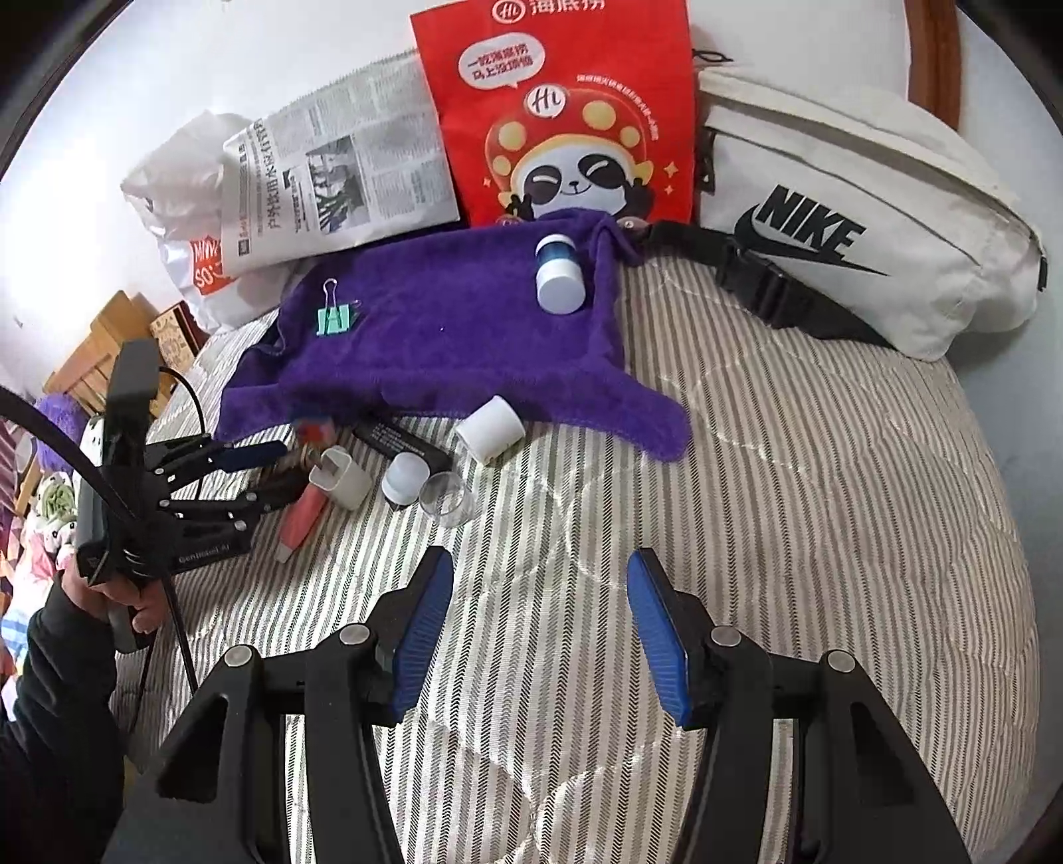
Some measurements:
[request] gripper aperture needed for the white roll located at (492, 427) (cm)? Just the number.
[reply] 3.3
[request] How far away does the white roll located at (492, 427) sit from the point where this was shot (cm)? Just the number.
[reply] 22.1
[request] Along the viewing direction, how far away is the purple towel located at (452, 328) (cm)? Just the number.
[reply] 31.3
